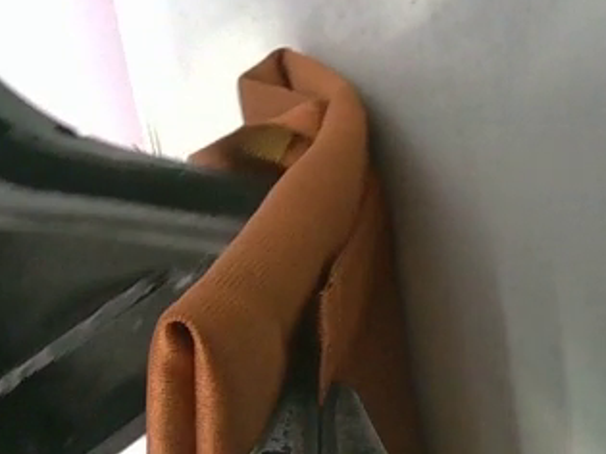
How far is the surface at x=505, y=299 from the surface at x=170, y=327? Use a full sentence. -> distance from the surface at x=505, y=299 to the surface at x=170, y=327 is roughly 2.3in
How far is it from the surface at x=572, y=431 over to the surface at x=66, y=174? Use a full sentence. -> Taking depth into account, the surface at x=572, y=431 and the surface at x=66, y=174 are 5.0in apart.
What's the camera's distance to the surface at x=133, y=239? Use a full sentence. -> In camera coordinates, the surface at x=133, y=239 has a depth of 6.4in.
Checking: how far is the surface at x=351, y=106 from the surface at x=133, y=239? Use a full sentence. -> The distance separating the surface at x=351, y=106 and the surface at x=133, y=239 is roughly 2.3in.
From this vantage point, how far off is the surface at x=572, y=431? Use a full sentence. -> Measured from the camera, the surface at x=572, y=431 is 5.1in away.
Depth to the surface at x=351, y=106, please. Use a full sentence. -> The surface at x=351, y=106 has a depth from the camera of 7.4in.
